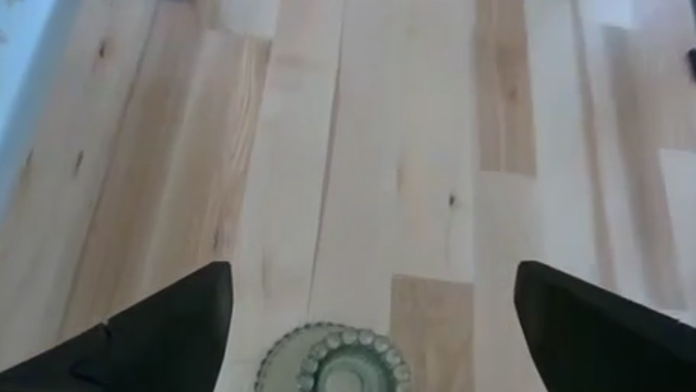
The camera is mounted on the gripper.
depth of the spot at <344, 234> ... 0.289 metres
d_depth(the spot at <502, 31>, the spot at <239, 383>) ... 0.139 metres
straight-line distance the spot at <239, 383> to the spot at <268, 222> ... 0.089 metres
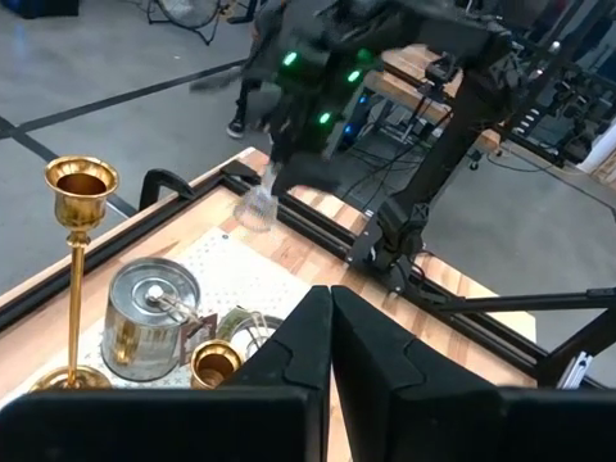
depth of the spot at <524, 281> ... 2.786 metres
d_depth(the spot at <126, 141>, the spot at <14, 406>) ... 2.276 metres
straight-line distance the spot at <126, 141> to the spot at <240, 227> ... 1.816 metres
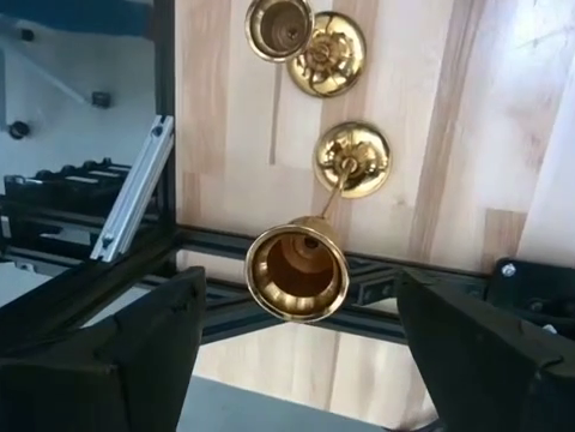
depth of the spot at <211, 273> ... 0.392 metres
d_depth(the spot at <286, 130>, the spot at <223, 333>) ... 0.093 metres
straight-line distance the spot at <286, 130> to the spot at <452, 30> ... 0.148 metres
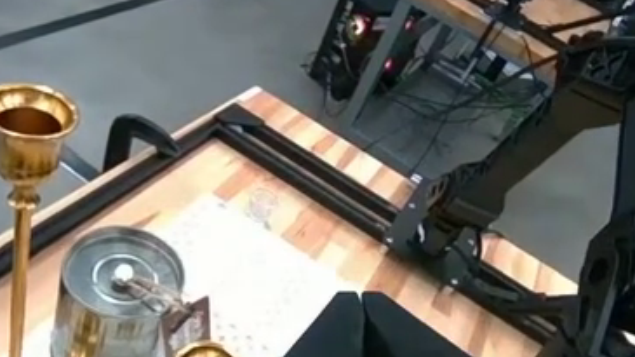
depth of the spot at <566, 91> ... 0.530 metres
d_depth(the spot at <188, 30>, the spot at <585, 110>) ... 2.456 metres
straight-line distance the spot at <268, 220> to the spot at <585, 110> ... 0.429 metres
